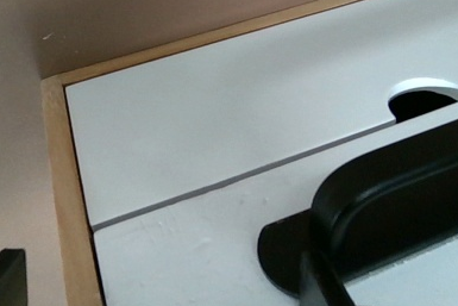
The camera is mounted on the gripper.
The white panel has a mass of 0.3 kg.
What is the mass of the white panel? The white panel has a mass of 0.3 kg.
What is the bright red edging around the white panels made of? The edging isn't bright red; it's a light tan color and looks like wood.
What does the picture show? It shows a close view of white panels set inside a light wooden frame, with a cutout at the panel edge and a rounded black object in front.
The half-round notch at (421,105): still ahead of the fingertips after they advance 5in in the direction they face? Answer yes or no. no
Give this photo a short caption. White panels in a wooden frame
